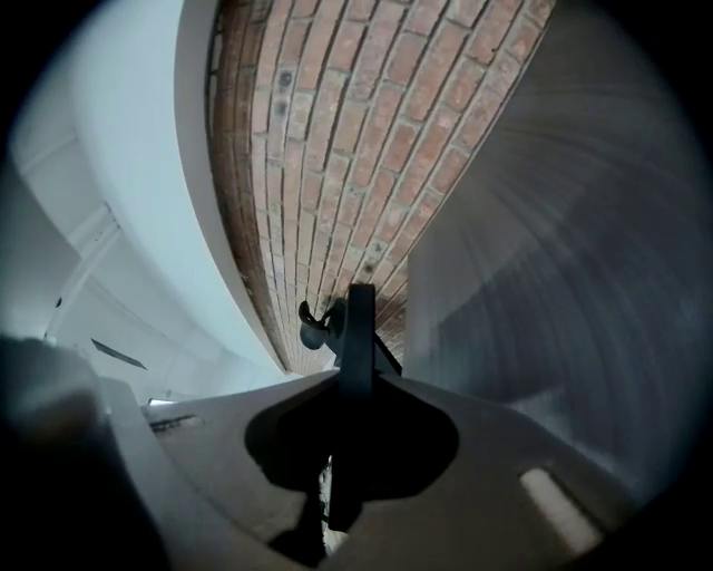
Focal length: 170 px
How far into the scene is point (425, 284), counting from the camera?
I'd say 337 millimeters.

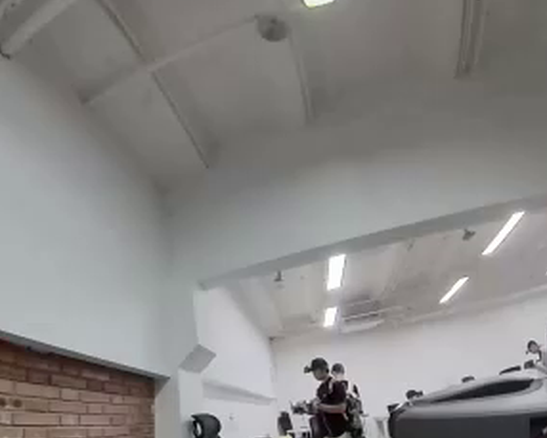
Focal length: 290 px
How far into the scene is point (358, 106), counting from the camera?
I'd say 2930 millimeters.

